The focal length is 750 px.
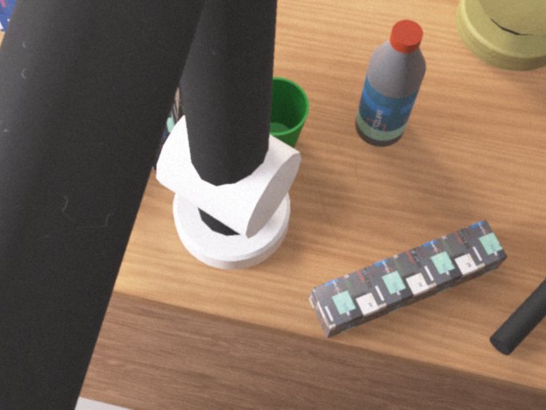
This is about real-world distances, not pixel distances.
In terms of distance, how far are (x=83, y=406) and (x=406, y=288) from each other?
0.346 m

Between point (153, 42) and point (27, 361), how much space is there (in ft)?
0.417

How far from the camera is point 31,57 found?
0.276 meters

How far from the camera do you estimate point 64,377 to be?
27.7cm

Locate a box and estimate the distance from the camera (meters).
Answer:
(406, 278), 0.767 meters

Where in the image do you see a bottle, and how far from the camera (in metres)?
(392,85), 0.761 metres

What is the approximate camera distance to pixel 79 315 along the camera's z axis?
0.914ft

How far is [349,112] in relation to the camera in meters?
0.892

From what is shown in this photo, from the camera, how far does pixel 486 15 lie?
0.910 metres

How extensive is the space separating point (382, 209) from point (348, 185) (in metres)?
0.047

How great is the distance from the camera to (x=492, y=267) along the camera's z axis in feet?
2.618

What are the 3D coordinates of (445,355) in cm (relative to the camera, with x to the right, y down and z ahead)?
(17.6, 15.4, 77.6)

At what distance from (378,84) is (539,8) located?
210 millimetres

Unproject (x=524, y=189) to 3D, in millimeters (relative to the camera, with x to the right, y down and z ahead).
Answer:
(282, -18, 855)

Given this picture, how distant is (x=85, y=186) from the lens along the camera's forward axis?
27.4 centimetres

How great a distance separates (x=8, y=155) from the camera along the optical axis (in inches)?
10.62
